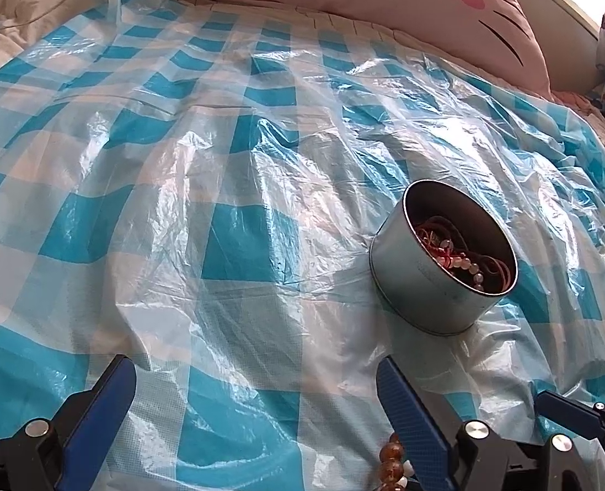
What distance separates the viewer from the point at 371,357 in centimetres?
17.6

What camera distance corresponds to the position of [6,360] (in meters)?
0.11

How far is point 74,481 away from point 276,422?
3.94 inches

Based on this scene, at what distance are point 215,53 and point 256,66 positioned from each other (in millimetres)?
87

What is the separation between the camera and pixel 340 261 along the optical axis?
0.21 meters

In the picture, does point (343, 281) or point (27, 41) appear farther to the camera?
point (27, 41)

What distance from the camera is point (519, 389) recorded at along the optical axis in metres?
0.18

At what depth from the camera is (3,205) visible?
157 mm

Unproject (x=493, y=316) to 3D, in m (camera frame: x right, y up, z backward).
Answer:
(0.146, -0.050, -0.225)

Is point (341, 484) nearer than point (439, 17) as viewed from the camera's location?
Yes

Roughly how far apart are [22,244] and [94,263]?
0.05 metres

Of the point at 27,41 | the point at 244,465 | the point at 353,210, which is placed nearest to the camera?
the point at 244,465

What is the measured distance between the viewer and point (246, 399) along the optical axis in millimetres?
140

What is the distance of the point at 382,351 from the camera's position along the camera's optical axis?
181 millimetres

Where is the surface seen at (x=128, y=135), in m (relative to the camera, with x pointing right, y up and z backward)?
(-0.136, 0.091, -0.237)

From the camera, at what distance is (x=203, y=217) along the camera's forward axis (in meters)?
0.20

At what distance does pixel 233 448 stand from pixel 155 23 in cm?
63.9

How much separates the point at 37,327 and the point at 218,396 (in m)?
0.10

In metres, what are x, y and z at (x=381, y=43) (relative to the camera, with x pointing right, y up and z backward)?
(0.185, 0.437, -0.634)

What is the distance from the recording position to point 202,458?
10.4cm

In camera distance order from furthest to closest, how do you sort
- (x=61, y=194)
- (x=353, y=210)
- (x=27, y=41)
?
(x=27, y=41) > (x=353, y=210) > (x=61, y=194)

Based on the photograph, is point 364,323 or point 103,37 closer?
point 364,323

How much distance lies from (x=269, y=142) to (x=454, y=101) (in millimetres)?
428
